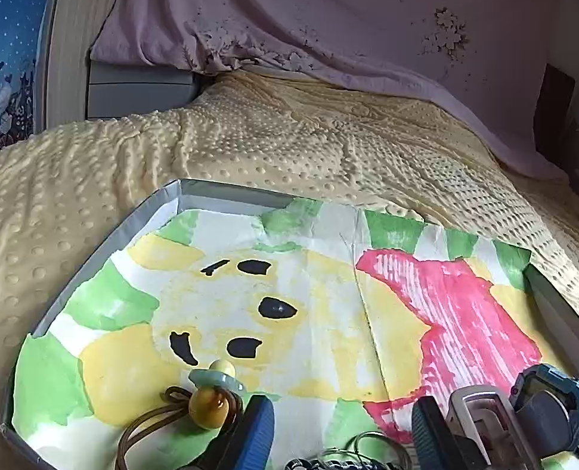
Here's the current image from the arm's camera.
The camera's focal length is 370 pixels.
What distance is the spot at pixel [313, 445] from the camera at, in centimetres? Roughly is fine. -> roughly 13 centimetres
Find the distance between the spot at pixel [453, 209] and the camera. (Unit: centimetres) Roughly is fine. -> roughly 47 centimetres
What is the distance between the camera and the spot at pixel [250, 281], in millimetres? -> roughly 238 millimetres
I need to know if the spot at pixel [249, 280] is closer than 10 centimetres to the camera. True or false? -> false
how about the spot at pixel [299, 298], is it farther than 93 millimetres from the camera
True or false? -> true
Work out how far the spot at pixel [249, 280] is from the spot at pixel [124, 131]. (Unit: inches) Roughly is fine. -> roughly 13 inches
